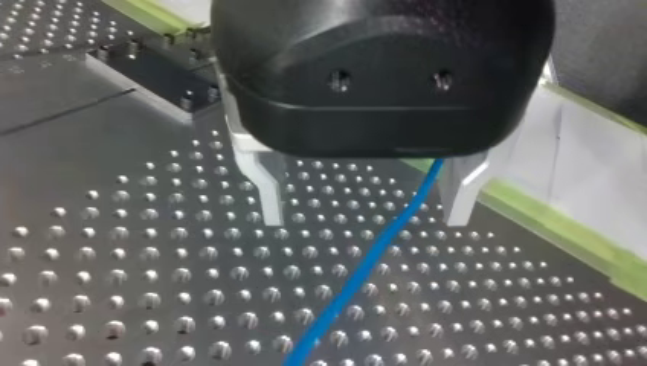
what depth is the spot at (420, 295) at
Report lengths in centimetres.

26.4 cm

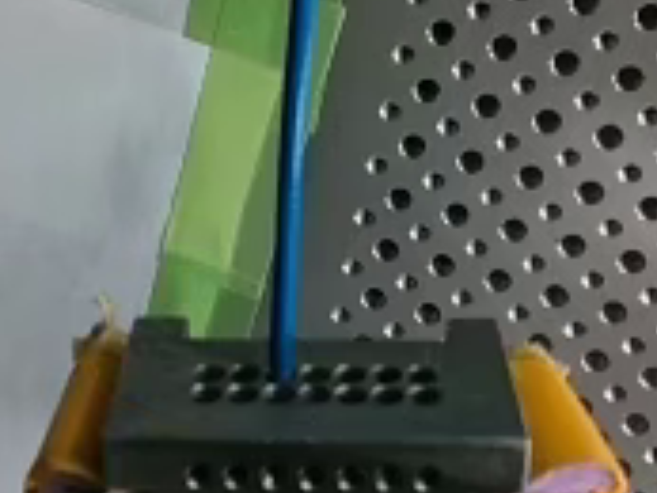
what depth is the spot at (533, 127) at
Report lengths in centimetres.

37.2 cm

